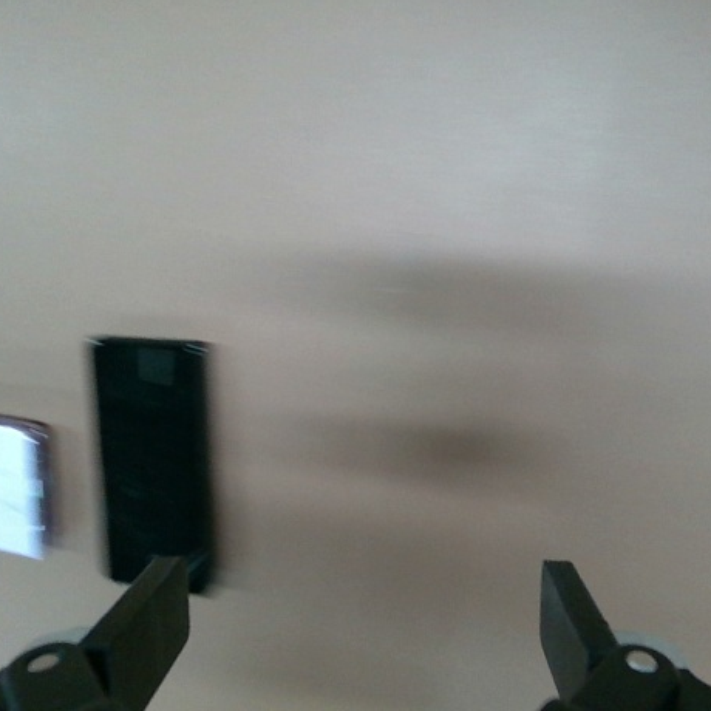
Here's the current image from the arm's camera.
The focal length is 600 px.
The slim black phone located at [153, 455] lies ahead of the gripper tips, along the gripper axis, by 187 millimetres.
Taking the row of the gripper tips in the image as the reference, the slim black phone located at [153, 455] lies above it.
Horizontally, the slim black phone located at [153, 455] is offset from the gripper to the left.
